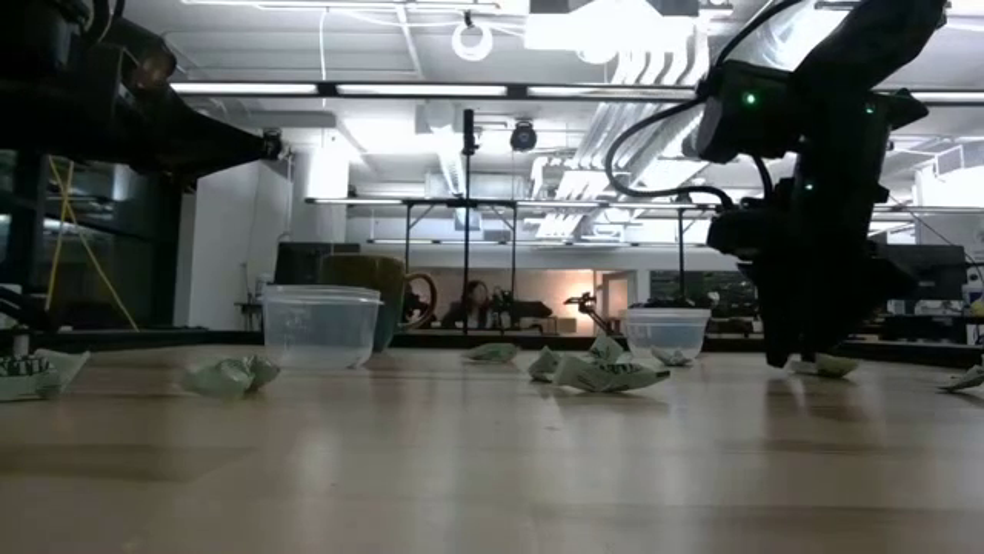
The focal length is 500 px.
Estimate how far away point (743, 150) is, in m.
0.388
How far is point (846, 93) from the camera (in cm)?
38.7
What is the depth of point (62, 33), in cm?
39.9
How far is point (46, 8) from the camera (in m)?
0.387
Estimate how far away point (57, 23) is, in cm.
39.5
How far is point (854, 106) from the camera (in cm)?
36.3
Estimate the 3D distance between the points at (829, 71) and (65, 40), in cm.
59.0
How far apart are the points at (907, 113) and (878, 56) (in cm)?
5.0
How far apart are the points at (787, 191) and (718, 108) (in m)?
0.089
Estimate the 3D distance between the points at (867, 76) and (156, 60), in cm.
56.1
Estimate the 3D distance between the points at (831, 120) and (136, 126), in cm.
52.1
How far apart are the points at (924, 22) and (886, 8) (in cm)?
3.3
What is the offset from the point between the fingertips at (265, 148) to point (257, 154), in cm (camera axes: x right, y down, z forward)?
-1.0, 0.3, 0.8
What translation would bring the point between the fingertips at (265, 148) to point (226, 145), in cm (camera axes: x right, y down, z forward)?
-1.9, 0.5, -2.8
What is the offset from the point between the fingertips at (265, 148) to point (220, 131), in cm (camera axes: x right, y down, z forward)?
-2.3, -0.6, -3.0
